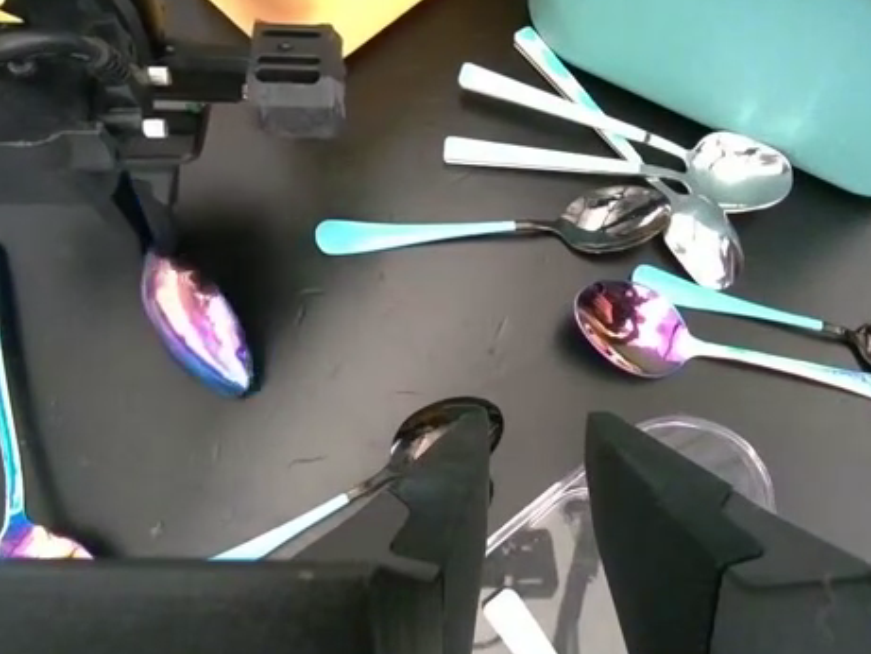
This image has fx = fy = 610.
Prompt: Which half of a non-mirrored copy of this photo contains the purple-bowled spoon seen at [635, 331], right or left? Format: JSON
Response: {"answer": "right"}

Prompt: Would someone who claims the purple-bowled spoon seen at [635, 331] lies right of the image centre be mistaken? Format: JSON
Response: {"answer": "no"}

